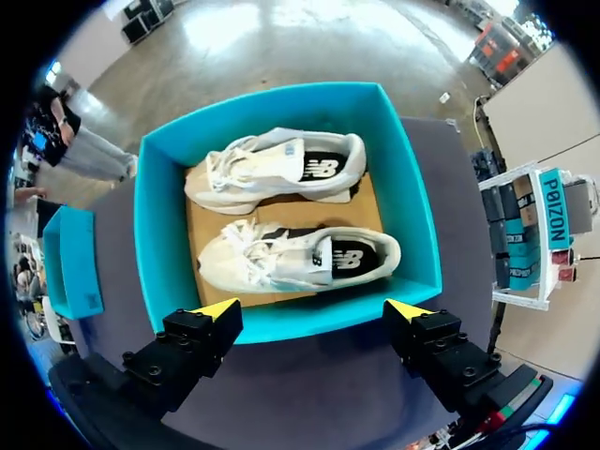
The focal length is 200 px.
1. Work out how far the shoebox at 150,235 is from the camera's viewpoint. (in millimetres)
208 mm
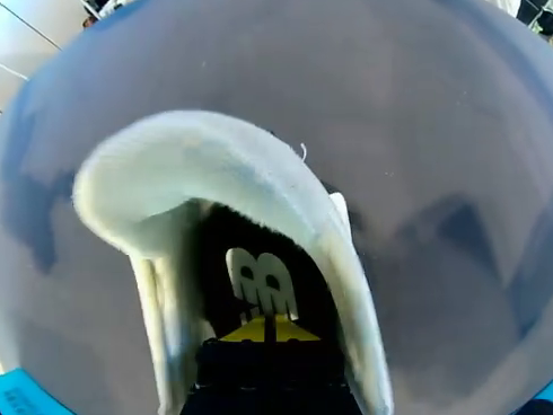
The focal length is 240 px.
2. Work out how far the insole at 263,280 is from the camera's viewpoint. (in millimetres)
110 mm
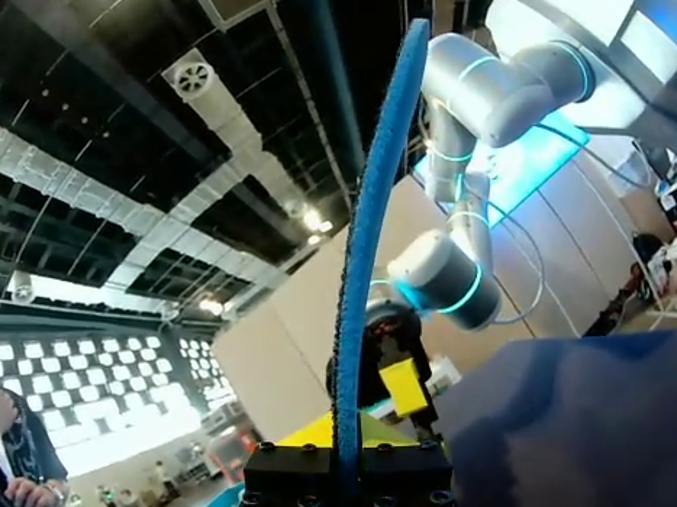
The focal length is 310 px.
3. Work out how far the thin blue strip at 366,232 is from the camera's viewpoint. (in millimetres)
71 mm
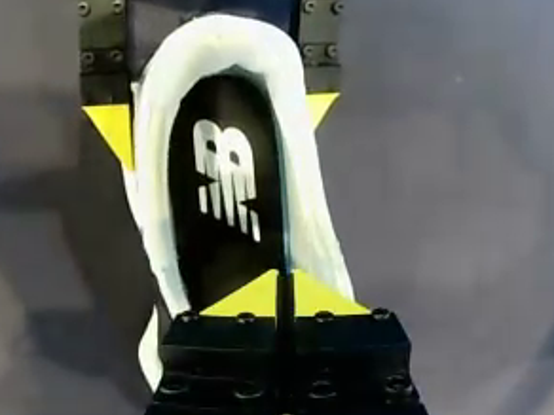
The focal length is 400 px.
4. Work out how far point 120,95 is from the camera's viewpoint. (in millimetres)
148 mm
